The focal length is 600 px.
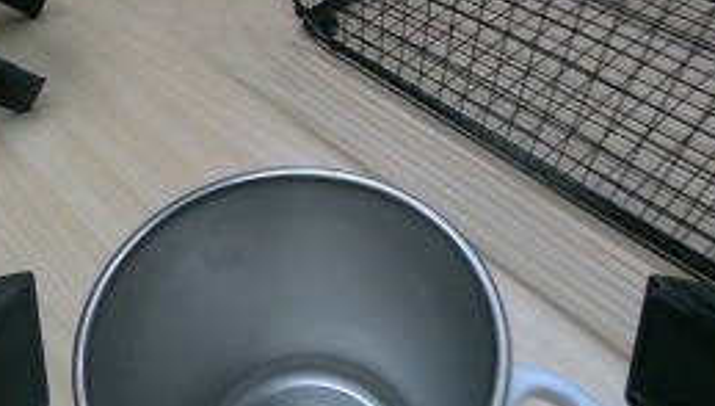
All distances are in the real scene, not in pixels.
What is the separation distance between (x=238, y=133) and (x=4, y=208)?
12.0 centimetres

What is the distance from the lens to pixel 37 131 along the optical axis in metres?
0.307

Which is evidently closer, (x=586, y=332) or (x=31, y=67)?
(x=586, y=332)

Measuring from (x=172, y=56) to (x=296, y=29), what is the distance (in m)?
0.075

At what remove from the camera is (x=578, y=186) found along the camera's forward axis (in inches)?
10.74

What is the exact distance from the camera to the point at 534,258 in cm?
25.5

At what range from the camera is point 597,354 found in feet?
0.746

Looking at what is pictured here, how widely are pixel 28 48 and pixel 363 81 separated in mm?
208

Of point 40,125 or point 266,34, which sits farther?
point 266,34

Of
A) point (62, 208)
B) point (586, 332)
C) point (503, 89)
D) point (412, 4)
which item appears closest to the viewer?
point (586, 332)

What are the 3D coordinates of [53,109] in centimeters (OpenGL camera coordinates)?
(-16.8, 5.2, -31.8)

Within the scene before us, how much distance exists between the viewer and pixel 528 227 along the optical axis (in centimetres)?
26.5

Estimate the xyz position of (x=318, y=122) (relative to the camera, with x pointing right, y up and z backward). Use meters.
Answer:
(-0.021, 0.040, -0.309)

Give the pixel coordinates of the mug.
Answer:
(291,335)

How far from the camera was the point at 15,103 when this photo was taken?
304mm

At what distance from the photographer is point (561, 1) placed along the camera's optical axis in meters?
0.374

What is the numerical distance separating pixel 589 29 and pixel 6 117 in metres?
0.324

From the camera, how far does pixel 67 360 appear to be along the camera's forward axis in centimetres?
22.0
